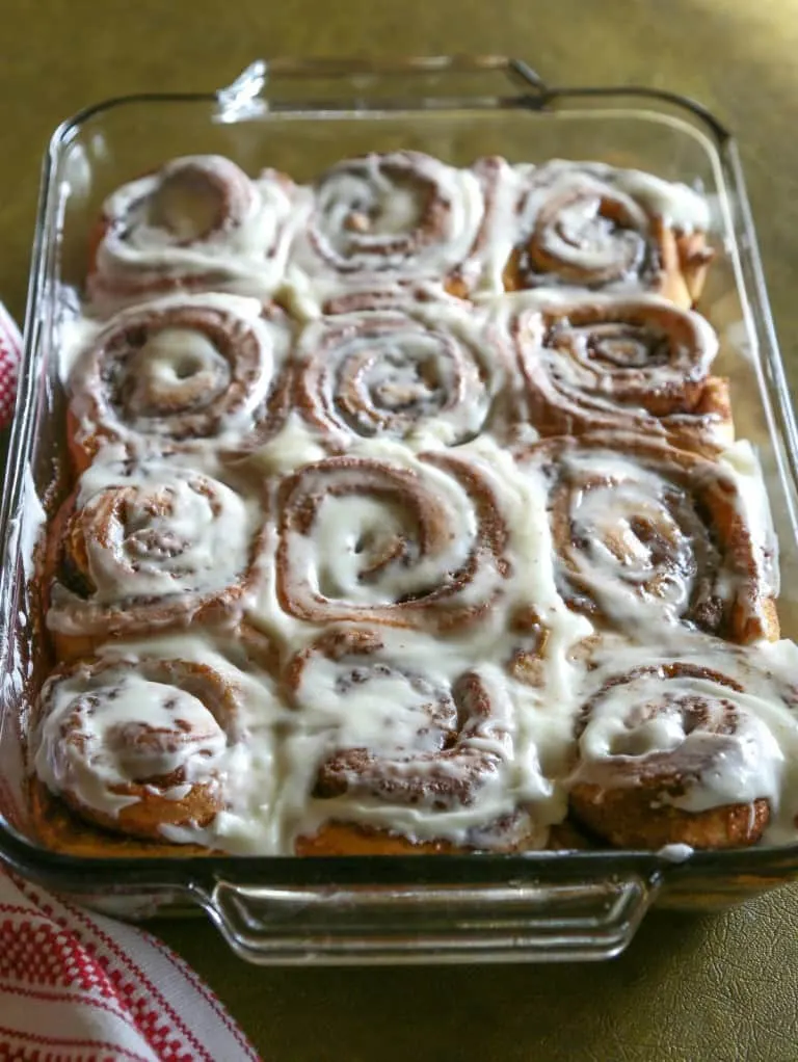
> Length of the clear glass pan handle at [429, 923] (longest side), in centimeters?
I'd guess 11.3 centimeters.
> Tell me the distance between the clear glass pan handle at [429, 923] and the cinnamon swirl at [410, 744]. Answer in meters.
Roughly 0.055 meters.
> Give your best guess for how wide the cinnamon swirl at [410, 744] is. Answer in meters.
0.086 meters, roughly.
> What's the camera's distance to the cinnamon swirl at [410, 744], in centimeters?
It's 52.2 centimeters away.
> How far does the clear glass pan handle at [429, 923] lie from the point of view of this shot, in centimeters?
It's roughly 48.8 centimeters from the lens.
